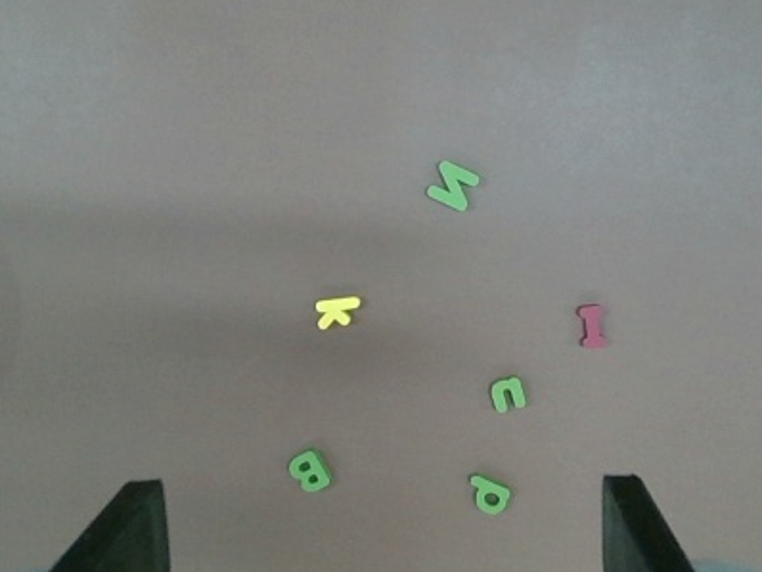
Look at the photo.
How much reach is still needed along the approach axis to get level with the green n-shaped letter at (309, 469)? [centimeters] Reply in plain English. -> 39.4 centimetres or so.
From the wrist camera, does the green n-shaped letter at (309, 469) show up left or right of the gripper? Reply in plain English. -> Left, as far as I can tell.
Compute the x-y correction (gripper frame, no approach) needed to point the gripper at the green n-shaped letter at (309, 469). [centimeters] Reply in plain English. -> It's 8.3 centimetres left and 18.2 centimetres down in the gripper's frame.
